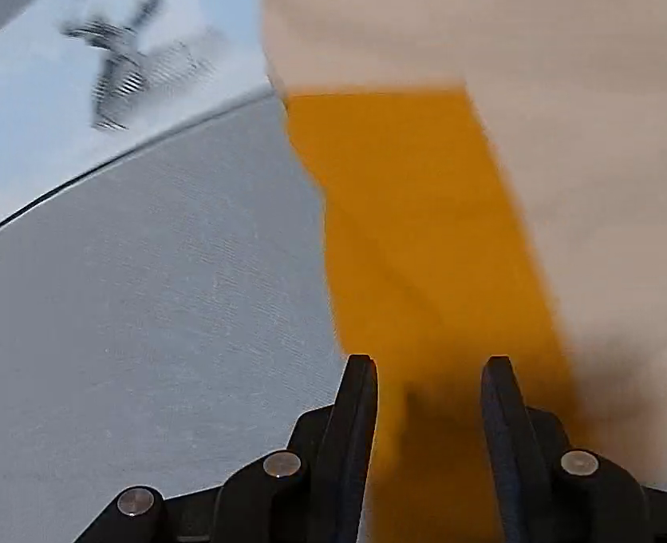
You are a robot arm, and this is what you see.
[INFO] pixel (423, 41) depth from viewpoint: 8.5 inches
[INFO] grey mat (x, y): (109, 308)
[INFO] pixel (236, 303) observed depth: 9.2 inches
